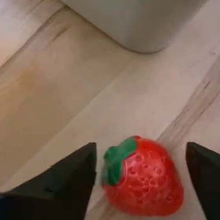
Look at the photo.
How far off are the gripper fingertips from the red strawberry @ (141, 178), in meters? ~0.023 m.
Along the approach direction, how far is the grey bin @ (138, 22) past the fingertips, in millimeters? ~11 mm.
